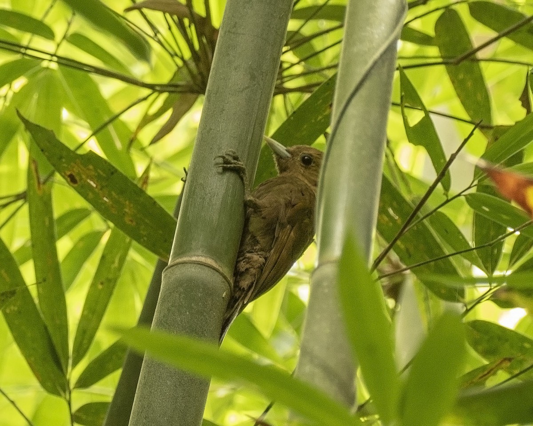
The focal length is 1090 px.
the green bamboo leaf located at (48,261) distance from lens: 108.9cm
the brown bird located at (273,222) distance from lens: 112.4cm
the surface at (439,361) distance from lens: 62.7cm
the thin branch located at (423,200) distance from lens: 89.4cm
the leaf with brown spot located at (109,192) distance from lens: 102.1cm
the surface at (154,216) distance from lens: 103.3cm
